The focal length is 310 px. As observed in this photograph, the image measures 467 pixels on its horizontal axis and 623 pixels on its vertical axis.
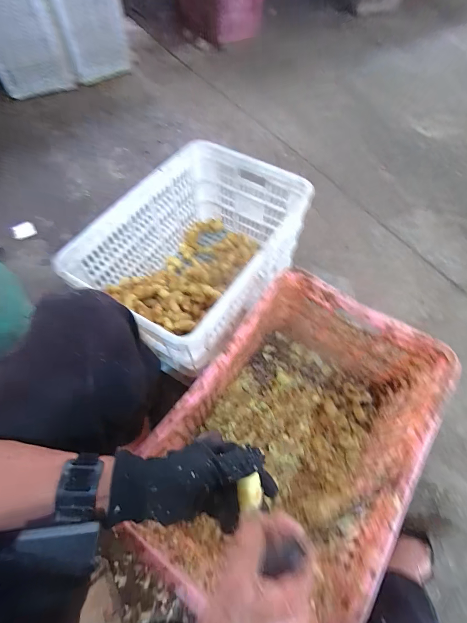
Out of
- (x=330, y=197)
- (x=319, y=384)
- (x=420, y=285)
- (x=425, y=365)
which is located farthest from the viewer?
(x=330, y=197)

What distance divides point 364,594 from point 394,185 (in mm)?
1197

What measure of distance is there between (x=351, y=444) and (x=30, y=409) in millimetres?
611

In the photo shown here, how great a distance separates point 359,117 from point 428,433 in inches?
51.76

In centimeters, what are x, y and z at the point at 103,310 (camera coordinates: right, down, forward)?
(-15.7, -0.1, 37.3)

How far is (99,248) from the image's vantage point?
0.70 metres

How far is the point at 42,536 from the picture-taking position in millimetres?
268

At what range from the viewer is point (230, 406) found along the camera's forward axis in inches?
27.99

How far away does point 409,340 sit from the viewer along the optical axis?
1.871ft

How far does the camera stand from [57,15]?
132.2 cm

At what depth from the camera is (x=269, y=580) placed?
0.26 metres

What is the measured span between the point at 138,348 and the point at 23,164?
130.2 cm

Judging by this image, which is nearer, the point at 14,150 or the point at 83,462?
the point at 83,462

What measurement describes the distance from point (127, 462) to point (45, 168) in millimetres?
1337

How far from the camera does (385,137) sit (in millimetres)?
1272

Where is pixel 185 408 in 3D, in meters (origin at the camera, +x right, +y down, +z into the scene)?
(-0.076, 0.154, 0.489)

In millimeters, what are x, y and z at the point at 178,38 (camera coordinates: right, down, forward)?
(-321, -1600, 1798)

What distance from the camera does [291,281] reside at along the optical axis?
637mm

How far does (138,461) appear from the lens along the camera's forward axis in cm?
32.1

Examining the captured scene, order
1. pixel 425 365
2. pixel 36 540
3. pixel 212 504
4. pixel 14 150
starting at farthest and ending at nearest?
pixel 14 150
pixel 425 365
pixel 212 504
pixel 36 540

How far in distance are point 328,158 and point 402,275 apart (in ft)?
1.76

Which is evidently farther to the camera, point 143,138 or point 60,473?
point 143,138

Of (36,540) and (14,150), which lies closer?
(36,540)
